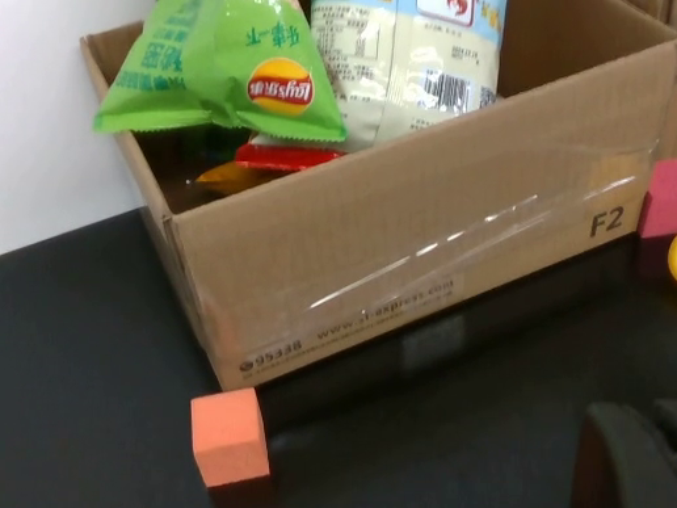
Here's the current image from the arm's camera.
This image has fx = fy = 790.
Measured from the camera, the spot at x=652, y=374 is 19 in away.
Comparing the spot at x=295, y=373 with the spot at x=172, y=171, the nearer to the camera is the spot at x=295, y=373.
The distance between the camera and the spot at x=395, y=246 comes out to 18 in.
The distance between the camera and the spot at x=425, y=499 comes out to 17 in.
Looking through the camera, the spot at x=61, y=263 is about 23 in away.
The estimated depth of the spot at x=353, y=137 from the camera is 18 in.
